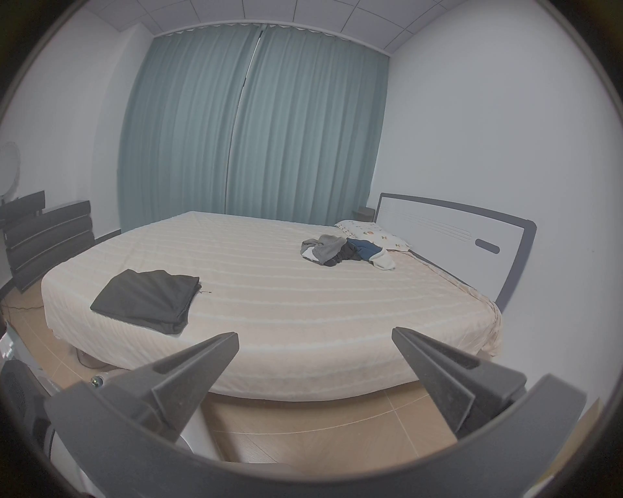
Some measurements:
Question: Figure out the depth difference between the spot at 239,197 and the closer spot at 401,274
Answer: I'd say 36.6 in.

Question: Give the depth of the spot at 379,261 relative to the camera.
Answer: Roughly 32.7 in.

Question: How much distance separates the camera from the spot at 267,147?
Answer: About 63.4 in.

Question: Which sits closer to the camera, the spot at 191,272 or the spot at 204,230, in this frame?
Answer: The spot at 191,272 sits closer.

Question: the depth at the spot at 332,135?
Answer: Around 65.9 in.

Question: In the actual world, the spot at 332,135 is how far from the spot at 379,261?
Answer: The distance is about 62.8 in.

